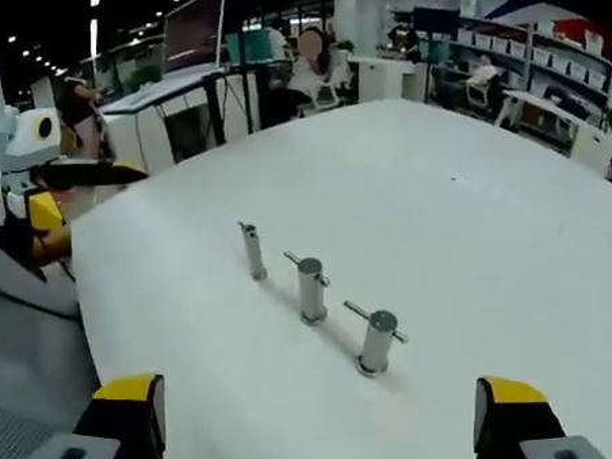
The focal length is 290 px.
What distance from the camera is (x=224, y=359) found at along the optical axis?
0.23 meters

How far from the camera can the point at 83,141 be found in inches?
106.84

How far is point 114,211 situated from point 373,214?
0.46 meters

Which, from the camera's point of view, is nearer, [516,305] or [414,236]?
[516,305]

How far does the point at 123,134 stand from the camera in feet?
5.76

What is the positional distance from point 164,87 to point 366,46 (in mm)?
5629

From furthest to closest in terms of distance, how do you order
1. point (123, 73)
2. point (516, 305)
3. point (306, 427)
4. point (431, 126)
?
point (123, 73)
point (431, 126)
point (516, 305)
point (306, 427)

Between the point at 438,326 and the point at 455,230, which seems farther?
the point at 455,230

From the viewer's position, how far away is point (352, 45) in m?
3.95

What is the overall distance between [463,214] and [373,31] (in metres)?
6.02

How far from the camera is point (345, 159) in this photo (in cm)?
54.4

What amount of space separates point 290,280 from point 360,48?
600.8cm

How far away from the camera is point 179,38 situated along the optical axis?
67.1cm

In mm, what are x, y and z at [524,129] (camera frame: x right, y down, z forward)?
(3528, -1728, 3467)

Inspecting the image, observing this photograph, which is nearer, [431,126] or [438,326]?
[438,326]

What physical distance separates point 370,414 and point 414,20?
14.468 ft

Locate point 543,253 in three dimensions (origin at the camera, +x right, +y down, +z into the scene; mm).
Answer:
(335, 26, 302)

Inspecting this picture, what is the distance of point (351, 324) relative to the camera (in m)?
0.25

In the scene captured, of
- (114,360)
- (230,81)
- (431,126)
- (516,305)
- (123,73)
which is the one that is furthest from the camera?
(123,73)

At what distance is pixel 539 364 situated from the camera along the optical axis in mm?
182

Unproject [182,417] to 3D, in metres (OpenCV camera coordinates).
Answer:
(-0.101, 0.150, 0.179)

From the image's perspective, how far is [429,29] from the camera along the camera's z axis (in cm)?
296.1

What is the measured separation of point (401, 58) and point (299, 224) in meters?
4.68
